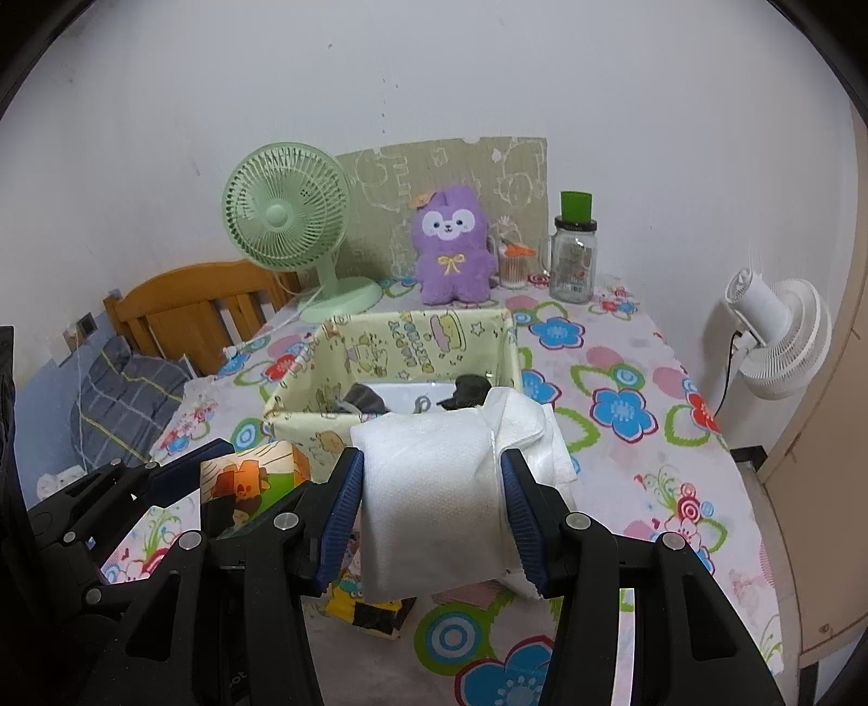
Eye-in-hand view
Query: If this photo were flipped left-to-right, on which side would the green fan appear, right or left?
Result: right
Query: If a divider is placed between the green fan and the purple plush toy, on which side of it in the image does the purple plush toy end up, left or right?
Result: right
